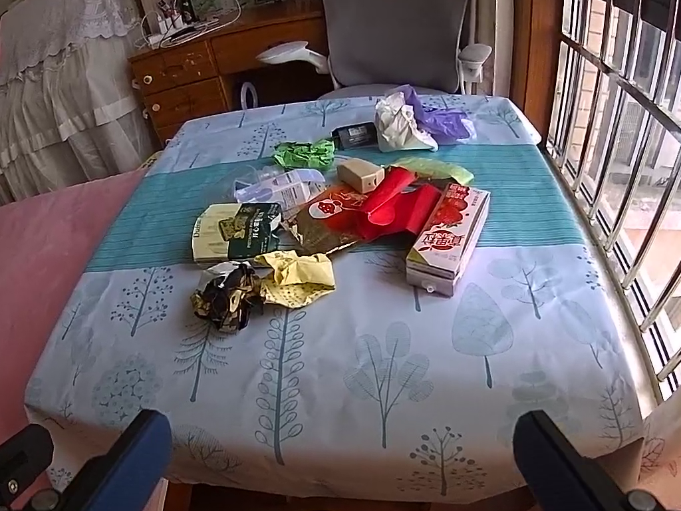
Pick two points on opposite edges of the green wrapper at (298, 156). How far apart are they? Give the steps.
True size ≈ 8.7 cm
Endpoints: (271, 160), (334, 153)
Size in pixels = √((334 − 271)² + (160 − 153)²) = 63 px
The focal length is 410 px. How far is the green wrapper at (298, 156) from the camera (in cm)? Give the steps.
Depth = focal length × true size ÷ size in pixels = 410 × 8.7 ÷ 63 = 56.6 cm
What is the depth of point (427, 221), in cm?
41.1
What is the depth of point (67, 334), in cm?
42.9
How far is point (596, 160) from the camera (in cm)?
85.2
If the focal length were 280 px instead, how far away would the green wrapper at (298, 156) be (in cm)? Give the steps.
Depth = focal length × true size ÷ size in pixels = 280 × 8.7 ÷ 63 = 38.7 cm
